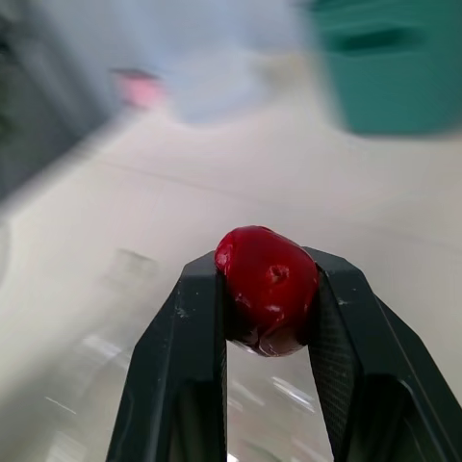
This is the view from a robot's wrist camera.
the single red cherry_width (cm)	2
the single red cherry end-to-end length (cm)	3
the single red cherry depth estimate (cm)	7
